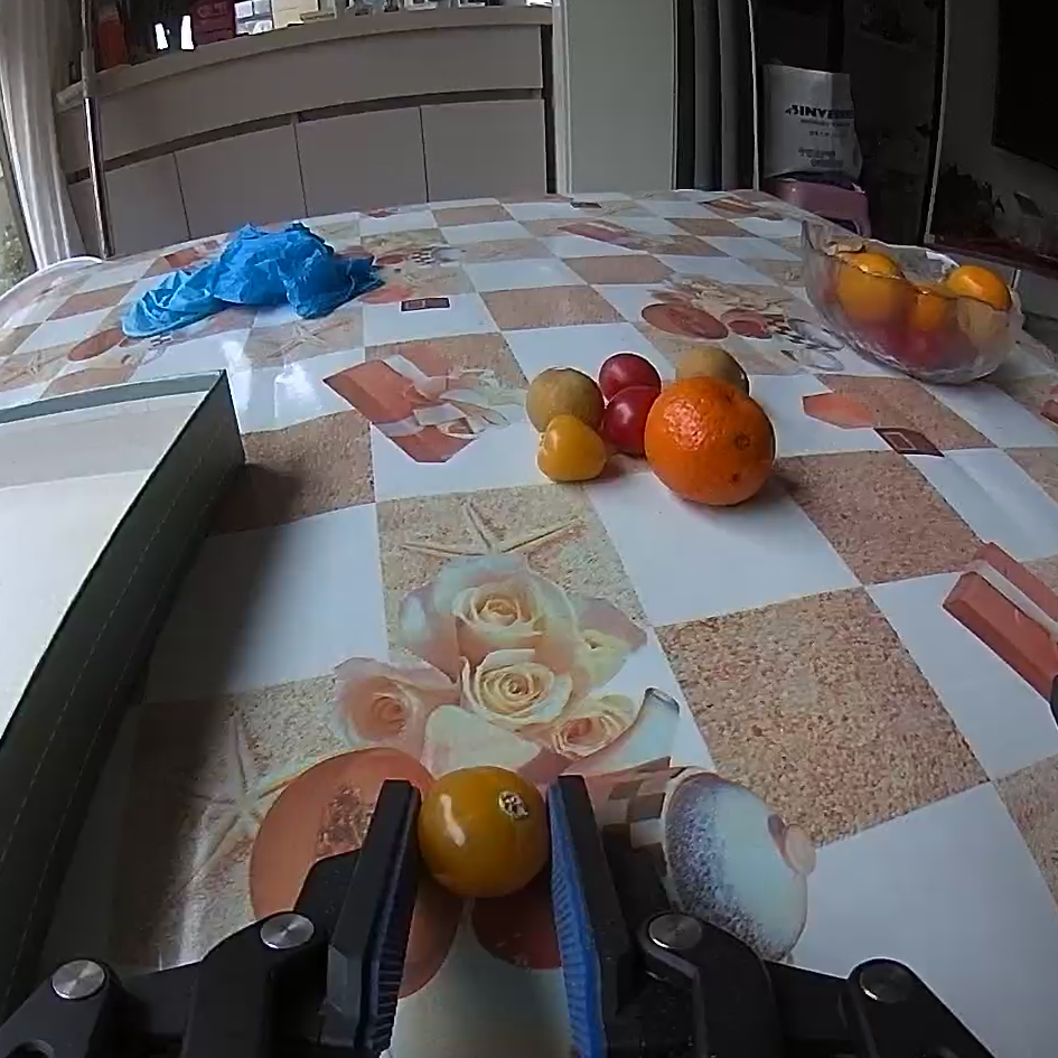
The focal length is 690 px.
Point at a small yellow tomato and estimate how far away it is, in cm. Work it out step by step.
Position in the image: (480, 825)
Endpoints: (476, 767), (489, 897)
Span in pixels = √((489 − 476)² + (897 − 767)²) = 131 px
True span ≈ 2.2 cm
Depth = focal length × true span ÷ span in pixels = 690 × 2.2 ÷ 131 = 11.6 cm
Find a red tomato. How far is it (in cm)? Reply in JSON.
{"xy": [624, 415], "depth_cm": 20.9}
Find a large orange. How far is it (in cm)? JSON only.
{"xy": [711, 441], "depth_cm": 17.7}
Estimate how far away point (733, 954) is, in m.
0.072
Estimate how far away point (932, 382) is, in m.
0.273
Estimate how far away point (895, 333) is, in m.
0.257
